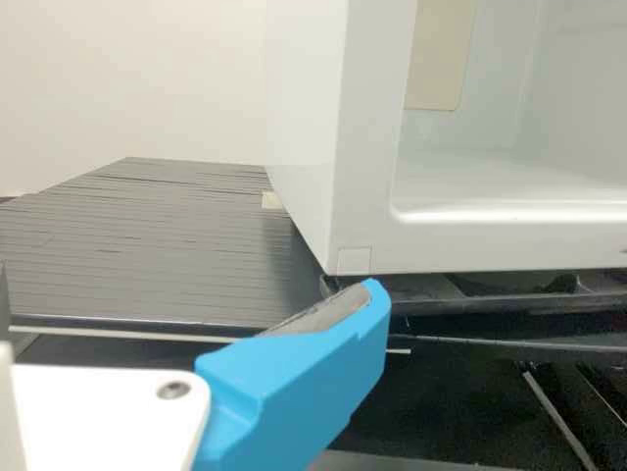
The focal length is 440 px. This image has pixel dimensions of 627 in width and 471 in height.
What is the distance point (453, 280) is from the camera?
0.272m

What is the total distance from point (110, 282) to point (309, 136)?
6.83 inches

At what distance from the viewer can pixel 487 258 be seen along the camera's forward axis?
0.252m

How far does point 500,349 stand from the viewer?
0.858 ft

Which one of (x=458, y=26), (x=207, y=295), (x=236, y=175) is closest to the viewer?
(x=207, y=295)

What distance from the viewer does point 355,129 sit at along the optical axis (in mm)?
210

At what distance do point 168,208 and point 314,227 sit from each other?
0.282 metres

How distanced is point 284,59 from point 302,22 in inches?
2.84

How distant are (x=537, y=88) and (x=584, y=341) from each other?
1.017ft

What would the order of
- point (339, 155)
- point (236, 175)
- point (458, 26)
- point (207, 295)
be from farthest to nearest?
point (236, 175)
point (458, 26)
point (207, 295)
point (339, 155)

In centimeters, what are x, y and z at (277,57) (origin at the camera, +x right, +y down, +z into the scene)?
(-3.1, -15.4, 38.5)

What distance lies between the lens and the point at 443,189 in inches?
13.13

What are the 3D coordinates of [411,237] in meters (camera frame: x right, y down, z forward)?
(0.053, 0.002, 0.237)

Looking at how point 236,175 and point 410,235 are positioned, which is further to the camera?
point 236,175

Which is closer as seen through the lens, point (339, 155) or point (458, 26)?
point (339, 155)

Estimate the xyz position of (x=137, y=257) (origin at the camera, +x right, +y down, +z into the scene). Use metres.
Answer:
(-0.140, 0.018, 0.355)

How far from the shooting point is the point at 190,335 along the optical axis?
267 mm

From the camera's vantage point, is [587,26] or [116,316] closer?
[116,316]

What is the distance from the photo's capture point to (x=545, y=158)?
17.89 inches

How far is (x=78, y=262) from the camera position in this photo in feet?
1.120

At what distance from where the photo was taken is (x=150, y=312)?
10.84 inches

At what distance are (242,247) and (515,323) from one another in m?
0.222

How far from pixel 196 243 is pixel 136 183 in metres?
0.251
